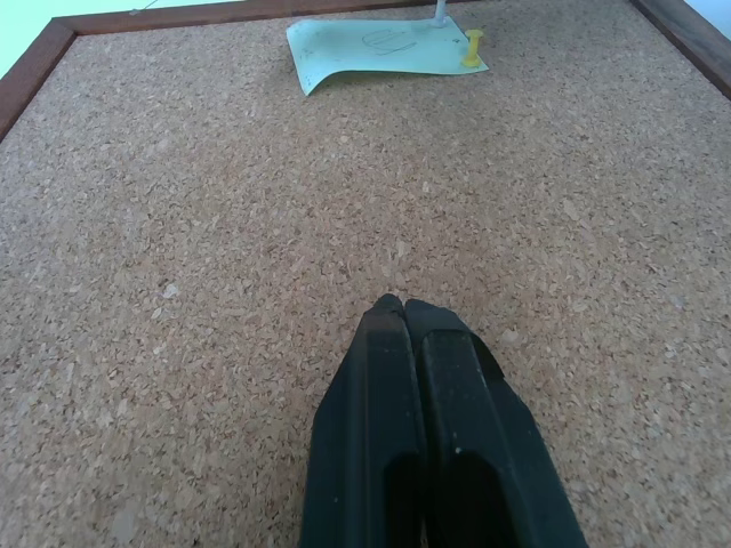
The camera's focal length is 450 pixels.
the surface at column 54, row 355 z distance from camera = 10.5 centimeters.
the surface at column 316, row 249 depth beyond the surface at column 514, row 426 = 5.4 centimeters.
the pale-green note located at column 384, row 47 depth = 18.2 centimeters.
